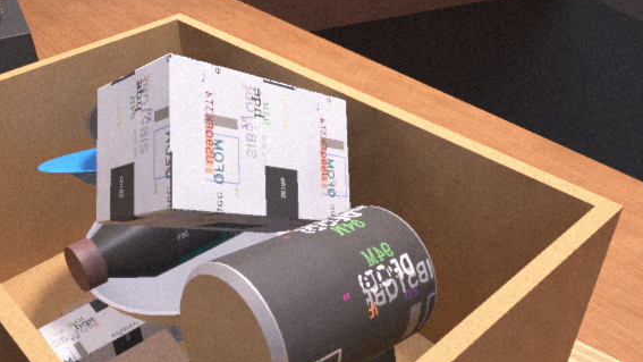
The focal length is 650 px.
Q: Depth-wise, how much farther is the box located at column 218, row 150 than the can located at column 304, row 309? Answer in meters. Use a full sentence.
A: From the camera, the box located at column 218, row 150 is more distant than the can located at column 304, row 309 by 0.05m.
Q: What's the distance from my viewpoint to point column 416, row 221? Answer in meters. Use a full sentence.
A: From the viewpoint of this photo, point column 416, row 221 is 0.43m away.
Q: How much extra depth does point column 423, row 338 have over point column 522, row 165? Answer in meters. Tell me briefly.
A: Depth-wise, point column 423, row 338 exceeds point column 522, row 165 by 0.11m.
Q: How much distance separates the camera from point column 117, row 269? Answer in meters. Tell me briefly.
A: Point column 117, row 269 appears at a camera distance of 0.38m.
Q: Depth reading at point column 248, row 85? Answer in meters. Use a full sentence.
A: The distance between the lens and point column 248, row 85 is 0.34m.
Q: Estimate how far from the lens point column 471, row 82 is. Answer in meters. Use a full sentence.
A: Looking through the camera, point column 471, row 82 is about 2.81m away.
